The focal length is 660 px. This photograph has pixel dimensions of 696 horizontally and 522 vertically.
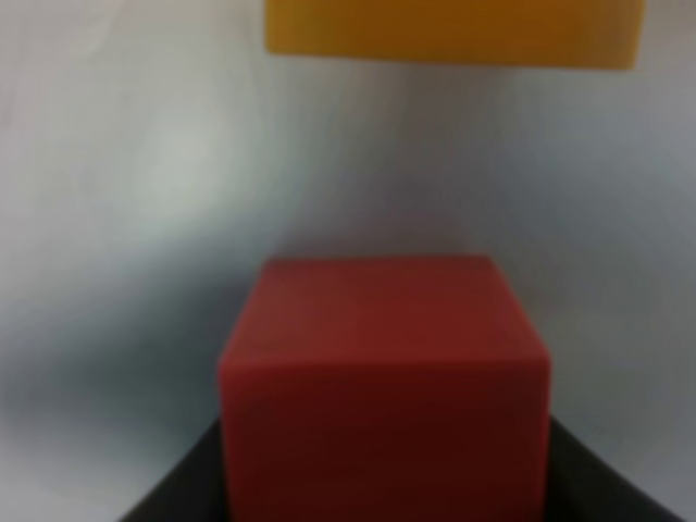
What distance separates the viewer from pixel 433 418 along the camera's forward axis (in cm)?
8.3

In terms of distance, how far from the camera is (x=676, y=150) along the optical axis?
0.111 meters

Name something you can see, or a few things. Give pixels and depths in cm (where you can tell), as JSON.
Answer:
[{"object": "orange cube", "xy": [451, 26]}, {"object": "red cube", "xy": [383, 381], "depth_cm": 8.2}]

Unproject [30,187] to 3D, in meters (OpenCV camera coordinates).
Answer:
(-0.053, -0.012, 0.111)

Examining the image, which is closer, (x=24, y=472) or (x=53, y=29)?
(x=53, y=29)

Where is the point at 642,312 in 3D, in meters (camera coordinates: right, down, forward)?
(0.052, 0.009, 0.120)

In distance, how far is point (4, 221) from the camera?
0.367ft

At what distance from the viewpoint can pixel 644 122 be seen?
0.110m

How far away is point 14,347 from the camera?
119 mm

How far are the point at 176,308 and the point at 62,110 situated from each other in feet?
0.124

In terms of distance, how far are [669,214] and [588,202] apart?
0.57 inches

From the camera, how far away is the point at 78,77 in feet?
0.352

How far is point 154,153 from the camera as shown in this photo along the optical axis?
0.111m

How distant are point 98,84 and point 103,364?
5.0cm

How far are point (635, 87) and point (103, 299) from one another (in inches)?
3.81

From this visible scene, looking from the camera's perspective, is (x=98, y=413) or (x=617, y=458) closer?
(x=617, y=458)

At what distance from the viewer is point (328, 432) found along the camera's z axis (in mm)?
83
